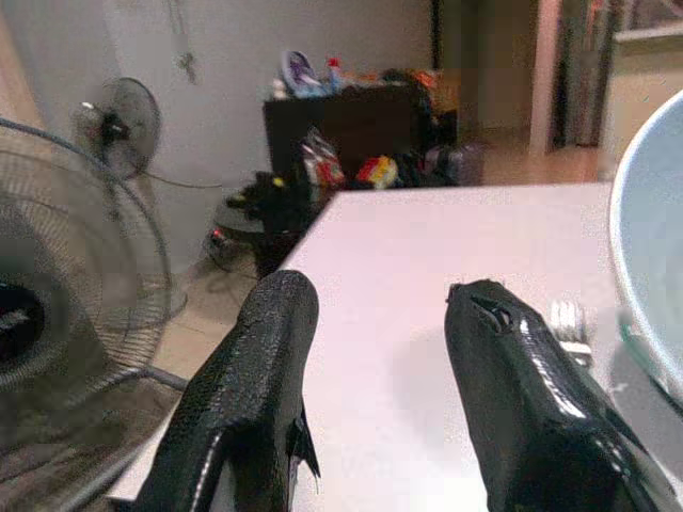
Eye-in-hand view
How far does the camera sit from the fork, in cm?
Answer:
About 36.0 cm.
Let me know the depth of the point at 552,373. Measure in cm.
Answer:
About 6.4 cm.
At what distance from the camera does the point at 549,382 appear, in cm?
Answer:
About 6.3 cm.
